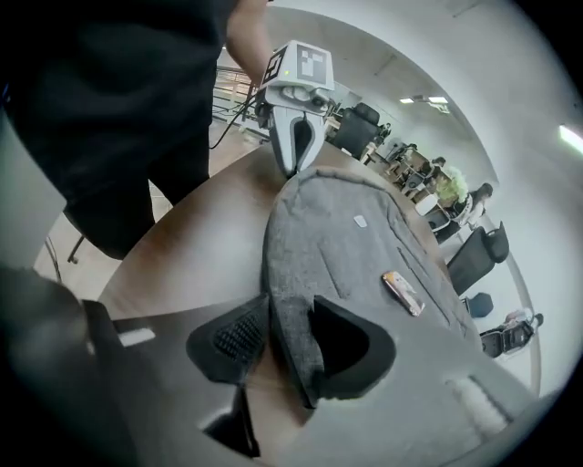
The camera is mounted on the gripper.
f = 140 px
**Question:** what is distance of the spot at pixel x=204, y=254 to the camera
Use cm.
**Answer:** 12.3 centimeters

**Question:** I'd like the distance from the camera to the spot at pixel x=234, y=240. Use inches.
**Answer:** 5.7 inches

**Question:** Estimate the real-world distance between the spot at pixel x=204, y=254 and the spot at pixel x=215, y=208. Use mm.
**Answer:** 65 millimeters

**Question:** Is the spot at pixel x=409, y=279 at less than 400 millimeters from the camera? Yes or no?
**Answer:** Yes

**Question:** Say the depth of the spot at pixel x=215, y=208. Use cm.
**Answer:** 16.1 centimeters

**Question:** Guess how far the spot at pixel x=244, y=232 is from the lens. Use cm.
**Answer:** 15.4 centimeters

